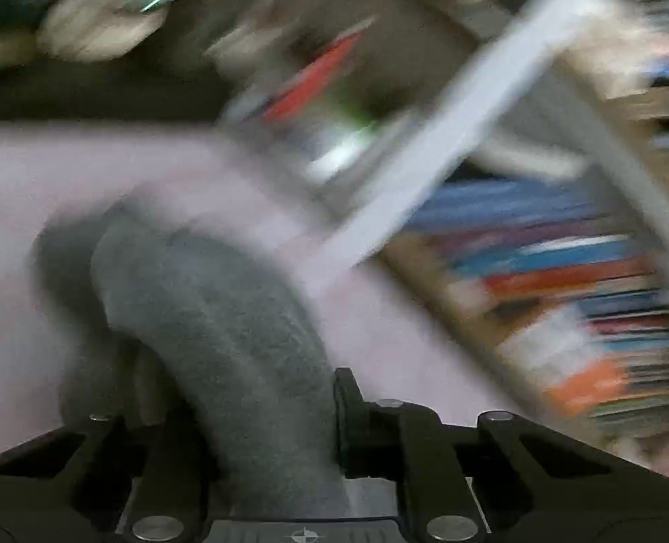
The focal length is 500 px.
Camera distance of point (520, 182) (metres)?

Approximately 0.557 m.

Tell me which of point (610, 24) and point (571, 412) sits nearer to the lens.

Should be point (610, 24).

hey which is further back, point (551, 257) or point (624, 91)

Point (551, 257) is further away.

